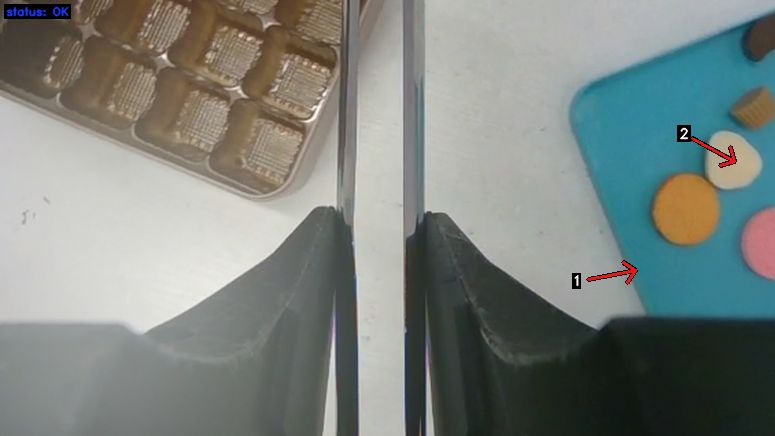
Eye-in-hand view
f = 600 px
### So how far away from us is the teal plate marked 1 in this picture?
Approximately 0.363 metres.

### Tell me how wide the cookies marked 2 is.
Approximately 0.033 metres.

